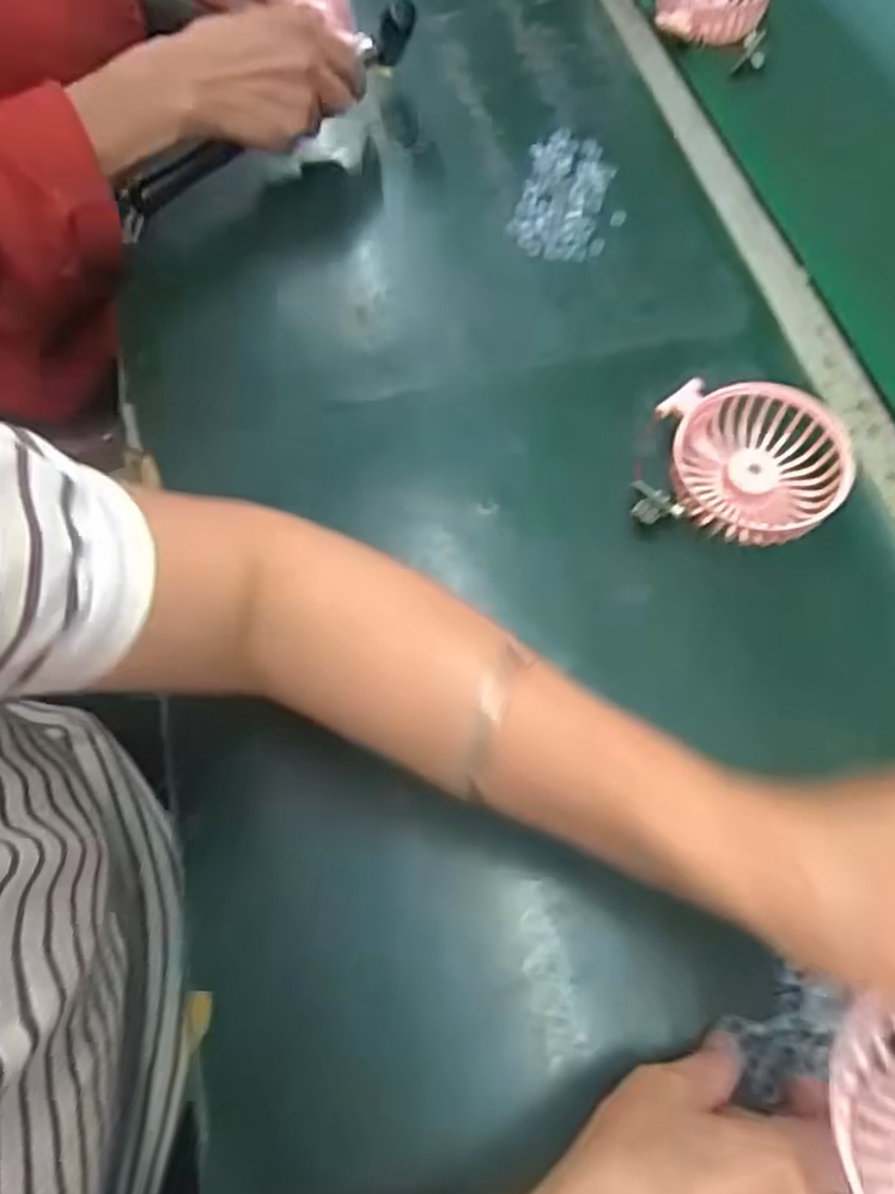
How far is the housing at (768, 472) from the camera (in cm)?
42.3
